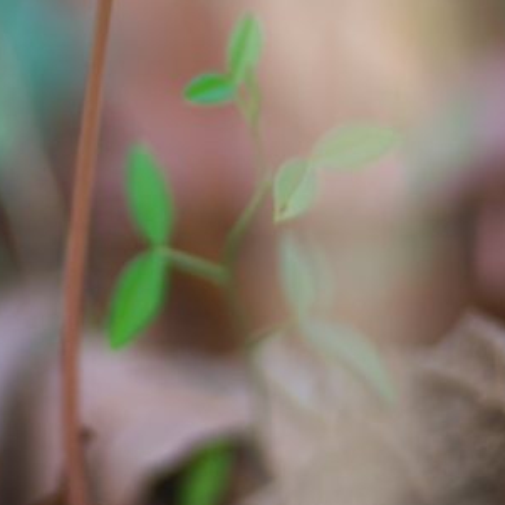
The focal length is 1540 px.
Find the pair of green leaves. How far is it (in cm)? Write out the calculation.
Pixel: (151, 260)
Edges: (128, 344), (148, 148)
Apparent span = √((148 - 128)² + (344 - 148)²) = 197 px
Real span ≈ 1.9 cm
Distance = focal length · real span / apparent span = 1540 · 1.9 / 197 = 14.9 cm
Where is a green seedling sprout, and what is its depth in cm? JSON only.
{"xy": [223, 272], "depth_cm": 15.4}
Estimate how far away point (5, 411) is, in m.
0.20
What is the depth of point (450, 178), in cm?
22.7
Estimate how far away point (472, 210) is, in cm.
22.6
